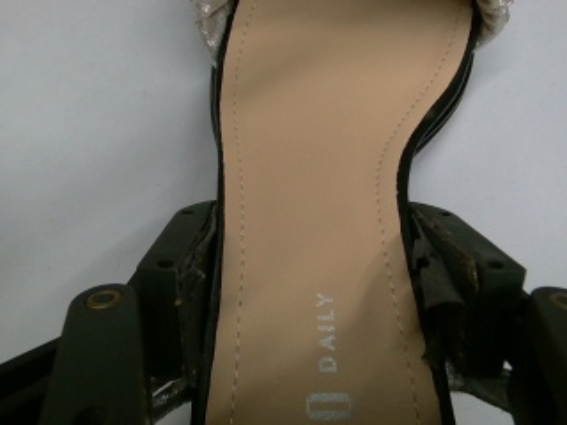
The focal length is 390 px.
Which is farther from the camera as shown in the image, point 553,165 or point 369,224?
point 553,165

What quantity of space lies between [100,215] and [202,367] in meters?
0.074

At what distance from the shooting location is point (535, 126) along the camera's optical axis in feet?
0.464

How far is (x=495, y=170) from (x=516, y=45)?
5.3 centimetres

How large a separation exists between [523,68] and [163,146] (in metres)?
0.137

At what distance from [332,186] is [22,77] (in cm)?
11.8

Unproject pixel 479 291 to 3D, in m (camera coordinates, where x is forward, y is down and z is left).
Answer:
(0.067, 0.014, -0.034)

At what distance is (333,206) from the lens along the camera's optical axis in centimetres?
8.8

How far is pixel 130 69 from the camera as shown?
0.135 m

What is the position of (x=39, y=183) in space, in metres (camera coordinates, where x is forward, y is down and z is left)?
(0.126, -0.010, 0.081)

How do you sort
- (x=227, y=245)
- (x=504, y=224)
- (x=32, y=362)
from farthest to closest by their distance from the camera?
(x=504, y=224), (x=227, y=245), (x=32, y=362)

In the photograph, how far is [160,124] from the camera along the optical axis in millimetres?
132

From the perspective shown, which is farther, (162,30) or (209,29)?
(162,30)

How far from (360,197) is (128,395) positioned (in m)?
0.061

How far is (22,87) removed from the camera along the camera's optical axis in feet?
0.431

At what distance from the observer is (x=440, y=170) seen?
0.136m

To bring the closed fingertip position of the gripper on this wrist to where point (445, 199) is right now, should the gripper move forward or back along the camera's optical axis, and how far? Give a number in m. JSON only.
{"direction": "forward", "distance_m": 0.020}

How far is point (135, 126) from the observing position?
13.1 cm

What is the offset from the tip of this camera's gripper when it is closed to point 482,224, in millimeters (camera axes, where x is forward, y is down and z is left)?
(19, -4, -60)

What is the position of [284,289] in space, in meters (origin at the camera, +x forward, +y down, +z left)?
(0.079, 0.016, 0.000)

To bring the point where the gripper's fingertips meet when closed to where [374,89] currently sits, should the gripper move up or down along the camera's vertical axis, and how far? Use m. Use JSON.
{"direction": "up", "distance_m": 0.041}

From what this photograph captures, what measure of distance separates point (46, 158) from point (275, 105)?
0.082 meters

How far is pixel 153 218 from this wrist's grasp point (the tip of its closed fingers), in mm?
53

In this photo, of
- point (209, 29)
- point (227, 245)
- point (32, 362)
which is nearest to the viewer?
point (32, 362)

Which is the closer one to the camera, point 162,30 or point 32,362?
point 32,362

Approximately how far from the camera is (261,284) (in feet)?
0.258

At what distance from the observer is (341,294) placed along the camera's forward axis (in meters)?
0.079
